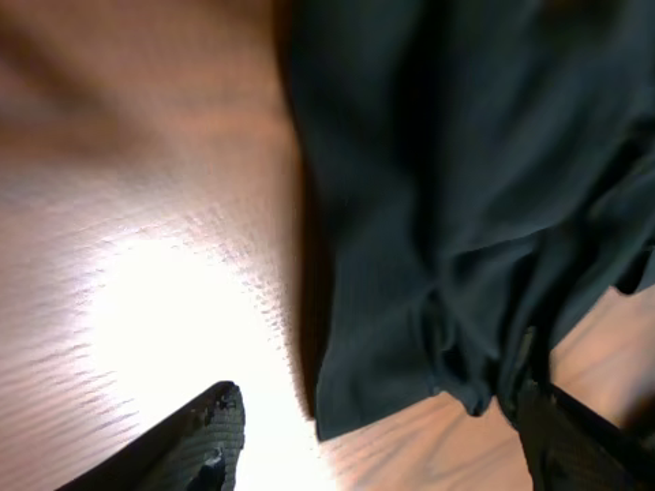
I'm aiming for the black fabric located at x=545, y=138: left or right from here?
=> right
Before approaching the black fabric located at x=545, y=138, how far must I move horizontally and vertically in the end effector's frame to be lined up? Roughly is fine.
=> right: 8 centimeters, then up: 3 centimeters
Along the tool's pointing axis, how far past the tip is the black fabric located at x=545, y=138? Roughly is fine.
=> 13 centimeters
